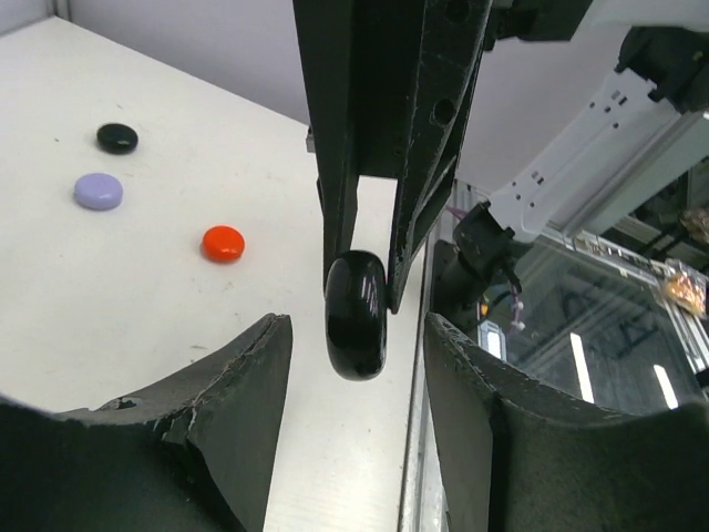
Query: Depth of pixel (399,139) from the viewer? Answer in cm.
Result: 20.4 centimeters
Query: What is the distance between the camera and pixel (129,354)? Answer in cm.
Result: 40.6 centimeters
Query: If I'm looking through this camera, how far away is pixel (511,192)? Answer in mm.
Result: 499 millimeters
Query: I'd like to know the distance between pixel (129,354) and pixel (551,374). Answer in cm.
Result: 52.6 centimeters
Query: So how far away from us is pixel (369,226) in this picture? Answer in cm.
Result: 65.6 centimeters
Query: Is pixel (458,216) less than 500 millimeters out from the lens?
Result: nope
